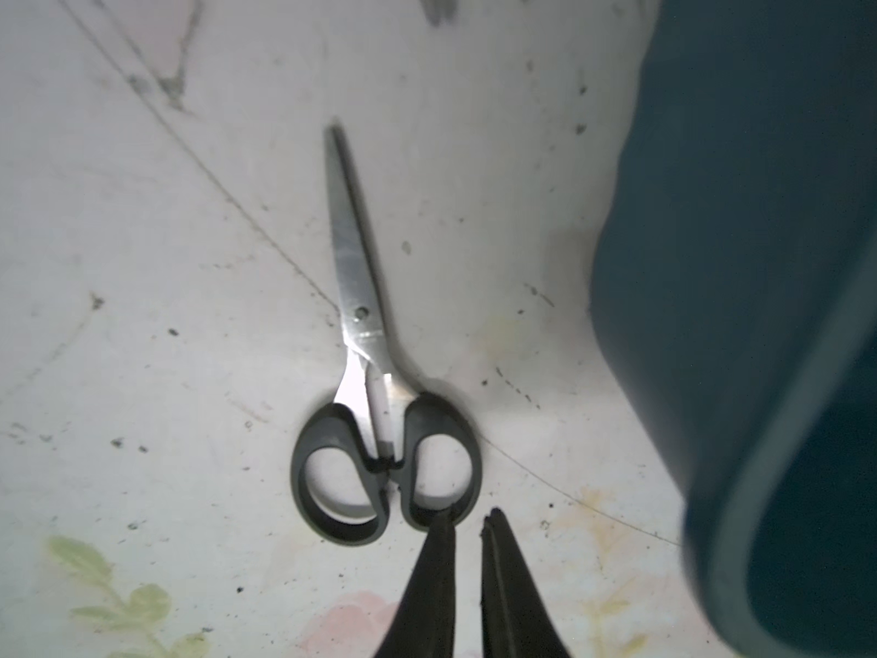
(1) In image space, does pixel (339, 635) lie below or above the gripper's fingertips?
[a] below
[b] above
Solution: a
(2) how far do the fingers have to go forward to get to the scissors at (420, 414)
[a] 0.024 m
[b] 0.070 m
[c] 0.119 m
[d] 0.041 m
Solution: a
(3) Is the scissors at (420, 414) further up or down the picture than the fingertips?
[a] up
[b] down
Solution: a
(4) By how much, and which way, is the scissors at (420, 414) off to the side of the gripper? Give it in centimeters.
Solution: left by 1.4 cm
